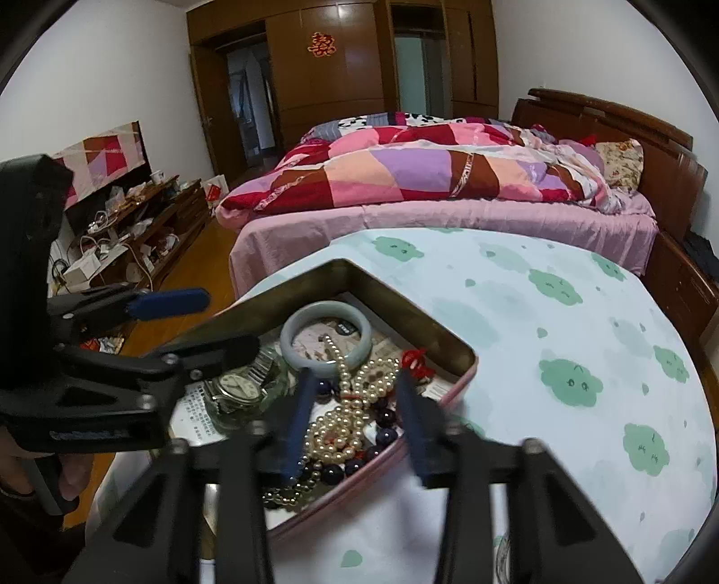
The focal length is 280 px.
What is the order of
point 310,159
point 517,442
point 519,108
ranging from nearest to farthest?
point 517,442, point 310,159, point 519,108

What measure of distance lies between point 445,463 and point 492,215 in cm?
86.8

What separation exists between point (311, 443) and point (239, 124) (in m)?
4.399

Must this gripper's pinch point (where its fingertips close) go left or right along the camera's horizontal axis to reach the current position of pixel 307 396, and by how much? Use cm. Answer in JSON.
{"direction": "left", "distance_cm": 1.8}

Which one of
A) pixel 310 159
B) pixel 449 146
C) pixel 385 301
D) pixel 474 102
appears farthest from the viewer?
pixel 474 102

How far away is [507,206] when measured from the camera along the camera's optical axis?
760 millimetres

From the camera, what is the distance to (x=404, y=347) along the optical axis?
0.213 m

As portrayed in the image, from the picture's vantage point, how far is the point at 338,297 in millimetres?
258

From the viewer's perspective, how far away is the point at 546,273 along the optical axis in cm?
25.8

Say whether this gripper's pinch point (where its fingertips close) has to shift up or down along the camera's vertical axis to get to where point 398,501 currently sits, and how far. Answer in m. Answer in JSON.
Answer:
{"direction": "down", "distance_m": 0.079}

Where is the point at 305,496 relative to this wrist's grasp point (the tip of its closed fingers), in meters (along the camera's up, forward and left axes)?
(-0.073, 0.001, 0.027)

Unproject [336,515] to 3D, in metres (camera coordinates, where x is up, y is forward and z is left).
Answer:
(-0.123, 0.129, 0.008)

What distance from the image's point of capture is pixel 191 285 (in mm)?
1465

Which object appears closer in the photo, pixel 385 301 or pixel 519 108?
pixel 385 301

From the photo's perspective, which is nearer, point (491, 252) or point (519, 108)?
point (491, 252)

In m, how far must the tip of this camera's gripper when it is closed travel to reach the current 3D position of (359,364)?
0.070

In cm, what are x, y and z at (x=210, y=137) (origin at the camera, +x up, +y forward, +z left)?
(199.0, 248.7, 164.8)

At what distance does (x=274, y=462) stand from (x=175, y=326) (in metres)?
1.462

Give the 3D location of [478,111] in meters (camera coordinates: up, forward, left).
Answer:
(2.330, 2.405, -1.522)

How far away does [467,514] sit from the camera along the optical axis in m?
0.044

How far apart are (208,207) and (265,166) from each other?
1.816 m

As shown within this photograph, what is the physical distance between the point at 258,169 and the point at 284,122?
39.88 inches

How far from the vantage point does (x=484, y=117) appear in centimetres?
245.5

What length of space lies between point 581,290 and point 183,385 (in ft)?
1.177

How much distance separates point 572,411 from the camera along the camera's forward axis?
14.7 centimetres

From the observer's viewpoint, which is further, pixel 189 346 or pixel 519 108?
pixel 519 108

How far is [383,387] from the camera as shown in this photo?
17.2 cm
